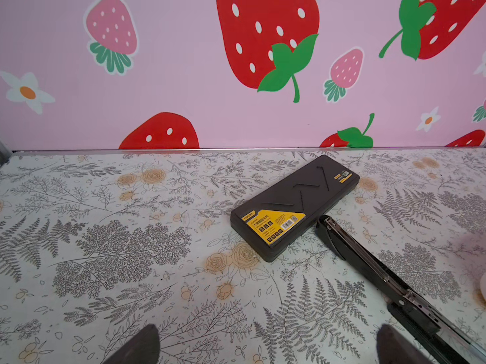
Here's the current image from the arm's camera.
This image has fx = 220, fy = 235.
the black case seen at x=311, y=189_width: 9 centimetres
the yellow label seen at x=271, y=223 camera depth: 32 centimetres
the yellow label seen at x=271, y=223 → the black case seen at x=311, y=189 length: 10 centimetres
